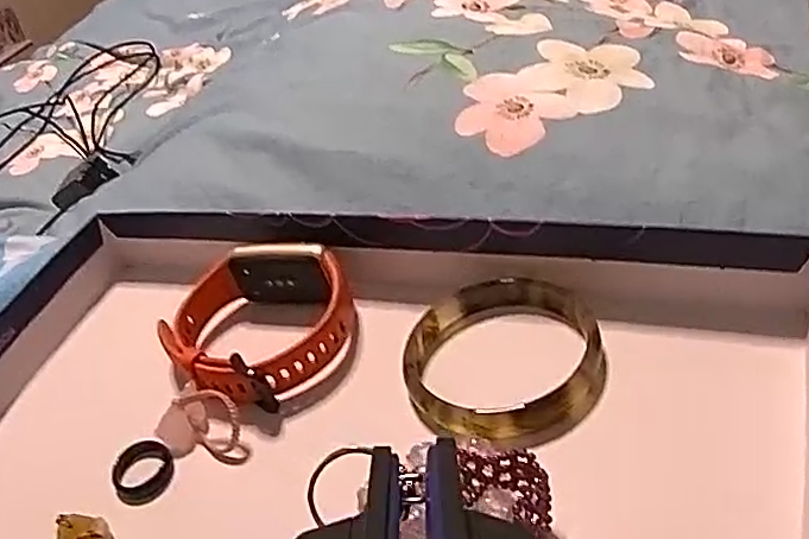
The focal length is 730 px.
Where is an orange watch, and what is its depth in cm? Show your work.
Pixel: (259, 273)
Edge pixels: (200, 388), (333, 255)
Size in the image = √((333 − 200)² + (388 − 255)²) = 188 px
True size ≈ 6.5 cm
Distance = focal length × true size ÷ size in the image = 730 × 6.5 ÷ 188 = 25.2 cm
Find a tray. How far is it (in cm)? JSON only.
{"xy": [701, 503], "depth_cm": 17.4}
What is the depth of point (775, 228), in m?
0.355
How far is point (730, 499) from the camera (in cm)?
17.3
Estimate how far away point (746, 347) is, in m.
0.208
